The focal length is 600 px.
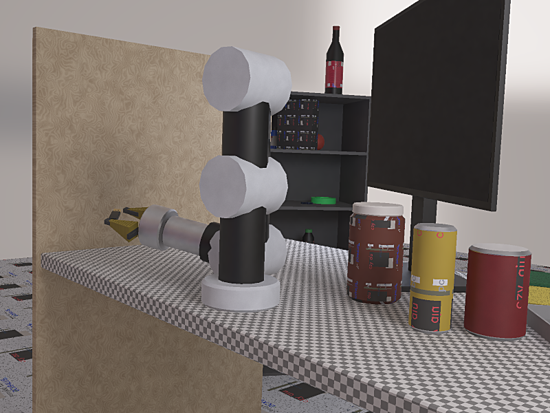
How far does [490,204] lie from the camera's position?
0.805 meters

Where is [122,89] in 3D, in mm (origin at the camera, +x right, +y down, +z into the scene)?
(-328, -251, 1302)

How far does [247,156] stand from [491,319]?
0.374m

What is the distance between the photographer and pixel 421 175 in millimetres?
1043

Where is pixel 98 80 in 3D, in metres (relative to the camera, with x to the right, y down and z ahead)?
(-0.369, -0.264, 1.264)

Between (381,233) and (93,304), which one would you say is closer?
(381,233)

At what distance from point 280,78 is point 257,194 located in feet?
0.543

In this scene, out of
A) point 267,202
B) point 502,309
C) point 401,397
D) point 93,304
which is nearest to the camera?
point 401,397

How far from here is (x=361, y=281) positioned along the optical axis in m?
0.892

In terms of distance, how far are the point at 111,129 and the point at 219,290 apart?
2.014 feet

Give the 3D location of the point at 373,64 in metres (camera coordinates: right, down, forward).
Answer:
(0.216, -0.311, 1.325)

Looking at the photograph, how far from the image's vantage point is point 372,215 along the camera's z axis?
88.1cm

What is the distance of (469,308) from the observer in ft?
2.477

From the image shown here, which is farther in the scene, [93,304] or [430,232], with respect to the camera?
[93,304]

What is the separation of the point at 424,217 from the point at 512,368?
0.447 metres

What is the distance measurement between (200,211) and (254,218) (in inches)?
25.58

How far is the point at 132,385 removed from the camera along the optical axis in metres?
1.383

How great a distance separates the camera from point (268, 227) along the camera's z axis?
0.933m

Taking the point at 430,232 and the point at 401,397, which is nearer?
the point at 401,397

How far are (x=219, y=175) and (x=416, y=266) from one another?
0.286 meters

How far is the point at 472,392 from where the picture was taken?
569 mm

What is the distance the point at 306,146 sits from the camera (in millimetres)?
2482

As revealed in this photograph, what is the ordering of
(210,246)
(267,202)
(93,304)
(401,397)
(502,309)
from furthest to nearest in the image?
(93,304) > (210,246) > (267,202) > (502,309) > (401,397)
